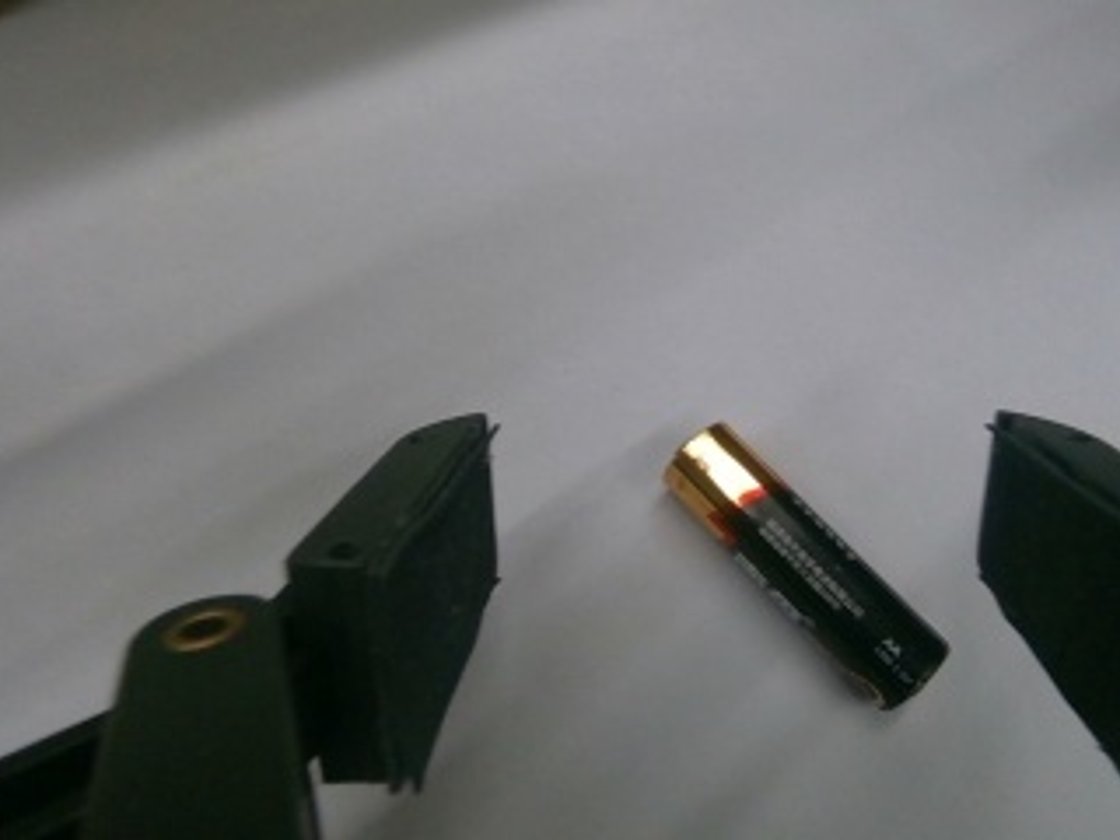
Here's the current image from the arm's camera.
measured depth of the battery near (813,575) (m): 0.12
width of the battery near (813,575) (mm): 14
